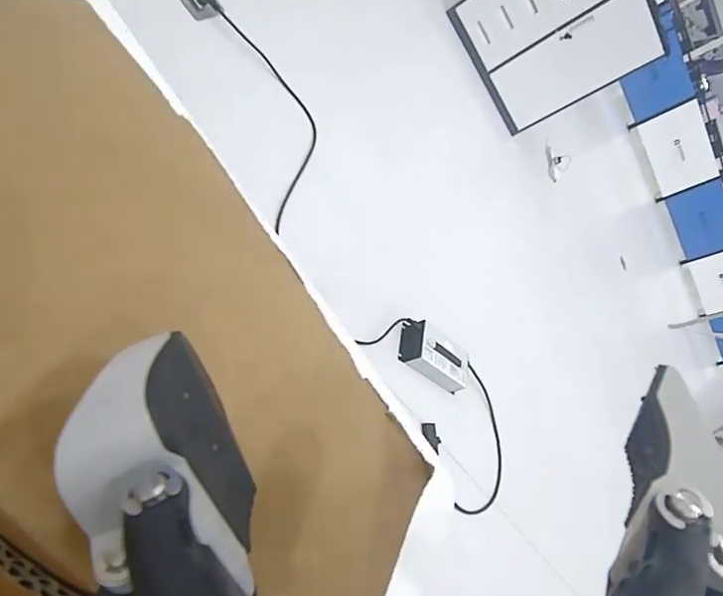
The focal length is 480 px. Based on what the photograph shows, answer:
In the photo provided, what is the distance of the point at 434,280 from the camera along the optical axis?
1.719m

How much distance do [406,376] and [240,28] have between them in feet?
3.576

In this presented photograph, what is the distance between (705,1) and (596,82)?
6187 millimetres

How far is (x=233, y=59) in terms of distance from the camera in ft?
4.443

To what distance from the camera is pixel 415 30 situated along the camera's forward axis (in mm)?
2261

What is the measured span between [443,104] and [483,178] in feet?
1.241

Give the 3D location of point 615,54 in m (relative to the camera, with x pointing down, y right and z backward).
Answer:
(-1.260, 1.293, -2.380)

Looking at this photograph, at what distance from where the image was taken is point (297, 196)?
1353mm

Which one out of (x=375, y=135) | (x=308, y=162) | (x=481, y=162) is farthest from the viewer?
(x=481, y=162)

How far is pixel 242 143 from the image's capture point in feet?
4.137

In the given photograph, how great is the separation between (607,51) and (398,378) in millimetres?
2135

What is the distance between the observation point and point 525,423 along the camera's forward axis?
1897mm

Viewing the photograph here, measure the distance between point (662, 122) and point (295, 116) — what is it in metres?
6.608

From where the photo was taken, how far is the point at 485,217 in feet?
7.188

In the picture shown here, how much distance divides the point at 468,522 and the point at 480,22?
250.3 centimetres

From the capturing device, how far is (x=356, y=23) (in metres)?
1.888

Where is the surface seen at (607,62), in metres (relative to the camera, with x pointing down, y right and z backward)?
(-1.239, 1.274, -2.425)

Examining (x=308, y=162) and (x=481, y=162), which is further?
(x=481, y=162)

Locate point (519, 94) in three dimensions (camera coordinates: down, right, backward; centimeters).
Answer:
(-116.2, 90.2, -272.3)

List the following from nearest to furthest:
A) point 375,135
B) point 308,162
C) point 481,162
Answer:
point 308,162
point 375,135
point 481,162

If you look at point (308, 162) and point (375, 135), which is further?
point (375, 135)

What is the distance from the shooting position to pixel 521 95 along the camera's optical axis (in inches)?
107.32

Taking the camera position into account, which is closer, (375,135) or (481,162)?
(375,135)
